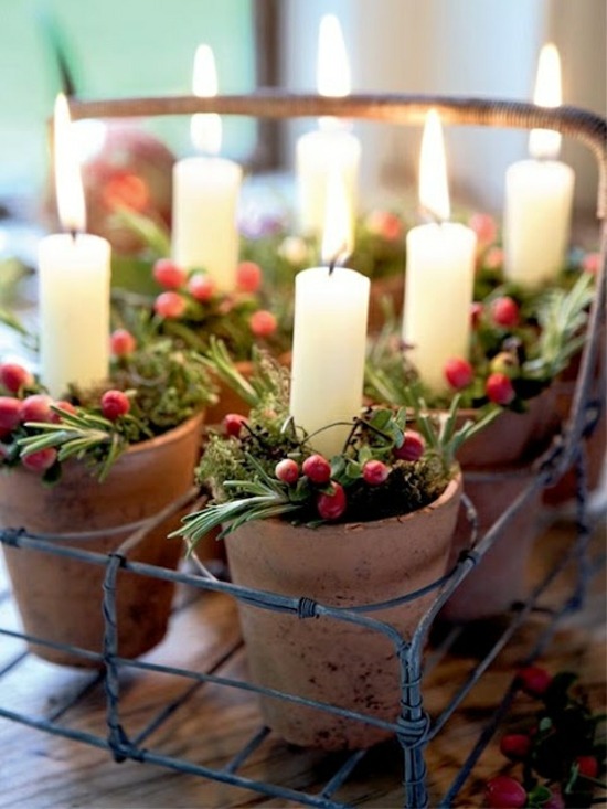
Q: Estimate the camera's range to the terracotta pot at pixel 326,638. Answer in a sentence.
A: The camera is 58.0 centimetres from the terracotta pot at pixel 326,638.
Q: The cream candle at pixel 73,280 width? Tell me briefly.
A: Roughly 2.3 centimetres.
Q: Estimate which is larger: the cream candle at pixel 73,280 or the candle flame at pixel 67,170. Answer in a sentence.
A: The cream candle comes out bigger.
